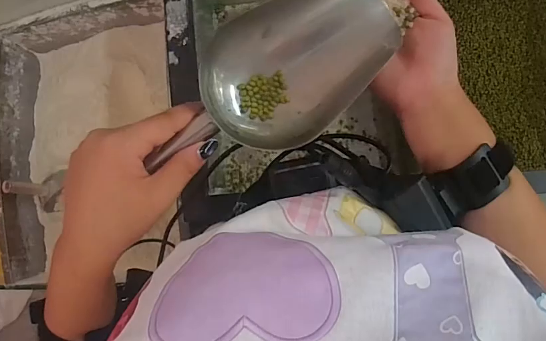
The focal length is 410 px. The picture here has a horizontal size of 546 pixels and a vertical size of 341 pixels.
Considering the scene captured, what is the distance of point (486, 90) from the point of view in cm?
56.1

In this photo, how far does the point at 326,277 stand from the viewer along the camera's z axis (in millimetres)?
169

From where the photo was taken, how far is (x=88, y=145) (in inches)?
9.55

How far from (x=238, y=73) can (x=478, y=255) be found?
19.7cm

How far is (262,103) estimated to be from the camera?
305 mm

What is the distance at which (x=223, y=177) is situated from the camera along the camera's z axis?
65.8 cm

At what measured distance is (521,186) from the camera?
260mm

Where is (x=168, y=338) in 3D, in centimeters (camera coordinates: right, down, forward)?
(-4.3, 6.9, 15.4)

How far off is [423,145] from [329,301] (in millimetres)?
164

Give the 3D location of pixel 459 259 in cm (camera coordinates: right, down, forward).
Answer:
(8.5, 3.8, 16.9)

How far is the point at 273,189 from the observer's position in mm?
329

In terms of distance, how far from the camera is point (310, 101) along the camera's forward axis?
1.002ft

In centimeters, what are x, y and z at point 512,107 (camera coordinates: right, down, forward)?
(37.8, -10.6, 56.5)

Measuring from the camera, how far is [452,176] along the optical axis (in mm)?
272

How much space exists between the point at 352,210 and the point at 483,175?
9.7cm
